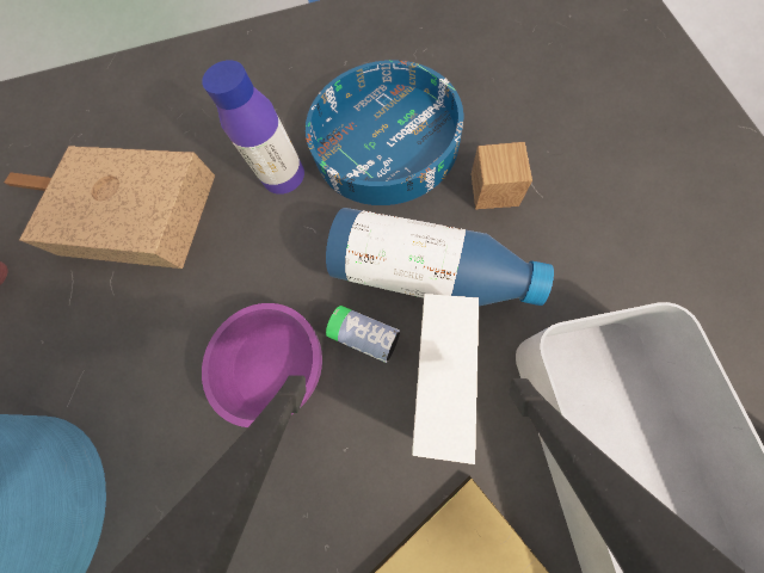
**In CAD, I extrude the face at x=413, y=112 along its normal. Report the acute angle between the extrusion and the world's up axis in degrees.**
0 deg

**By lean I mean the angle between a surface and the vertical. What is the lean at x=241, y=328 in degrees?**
15 deg

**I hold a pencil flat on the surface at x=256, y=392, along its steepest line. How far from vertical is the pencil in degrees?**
90 deg

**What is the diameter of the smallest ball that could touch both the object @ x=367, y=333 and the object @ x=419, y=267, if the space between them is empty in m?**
0.02 meters

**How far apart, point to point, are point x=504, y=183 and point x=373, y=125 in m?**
0.14 meters

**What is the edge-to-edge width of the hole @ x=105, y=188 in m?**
0.03 meters

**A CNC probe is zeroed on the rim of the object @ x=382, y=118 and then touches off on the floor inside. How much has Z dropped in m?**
0.02 meters

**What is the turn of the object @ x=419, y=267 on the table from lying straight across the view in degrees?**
15 deg

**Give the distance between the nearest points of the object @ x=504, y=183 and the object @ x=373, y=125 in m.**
0.02 meters

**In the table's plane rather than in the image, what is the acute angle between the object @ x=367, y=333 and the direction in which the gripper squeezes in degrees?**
23 deg

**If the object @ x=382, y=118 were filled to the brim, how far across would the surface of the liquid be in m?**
0.13 meters

